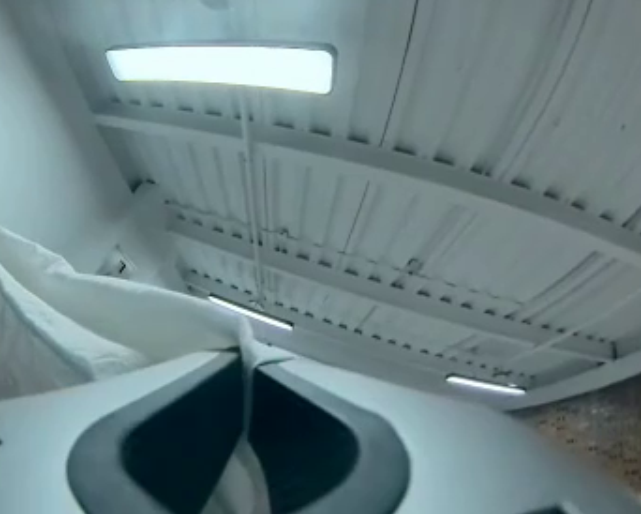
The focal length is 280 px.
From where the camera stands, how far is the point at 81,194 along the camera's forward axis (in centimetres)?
167.3

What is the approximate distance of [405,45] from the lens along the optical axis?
106.1 cm

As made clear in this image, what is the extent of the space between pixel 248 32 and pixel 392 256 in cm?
191.3

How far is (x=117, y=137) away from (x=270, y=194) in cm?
147.3

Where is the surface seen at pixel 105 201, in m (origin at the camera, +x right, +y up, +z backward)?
(-1.881, 0.454, -1.971)

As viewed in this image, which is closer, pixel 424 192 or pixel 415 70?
pixel 415 70

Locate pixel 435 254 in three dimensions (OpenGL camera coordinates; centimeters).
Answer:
(89.4, 0.9, -220.9)

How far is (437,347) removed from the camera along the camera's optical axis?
3765mm

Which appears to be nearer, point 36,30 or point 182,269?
point 36,30

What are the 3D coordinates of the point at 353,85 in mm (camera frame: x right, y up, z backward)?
(200, 845, -1275)

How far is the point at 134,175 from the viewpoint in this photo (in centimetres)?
221.9

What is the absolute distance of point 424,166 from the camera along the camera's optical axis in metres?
1.49

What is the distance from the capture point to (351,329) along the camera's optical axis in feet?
13.19

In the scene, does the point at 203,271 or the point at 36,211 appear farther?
the point at 203,271

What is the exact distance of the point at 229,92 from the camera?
4.644ft

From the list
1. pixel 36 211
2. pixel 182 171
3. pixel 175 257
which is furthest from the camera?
pixel 175 257

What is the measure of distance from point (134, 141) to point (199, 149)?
2.442ft

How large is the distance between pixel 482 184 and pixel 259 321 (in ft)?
12.05

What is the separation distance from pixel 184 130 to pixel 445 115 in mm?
1482

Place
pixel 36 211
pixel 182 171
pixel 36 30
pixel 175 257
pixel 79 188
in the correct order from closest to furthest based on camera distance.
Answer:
1. pixel 36 30
2. pixel 36 211
3. pixel 79 188
4. pixel 182 171
5. pixel 175 257

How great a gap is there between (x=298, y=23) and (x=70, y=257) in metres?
2.41

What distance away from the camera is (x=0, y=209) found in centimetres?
102.8

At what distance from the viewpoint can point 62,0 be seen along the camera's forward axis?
2.801ft
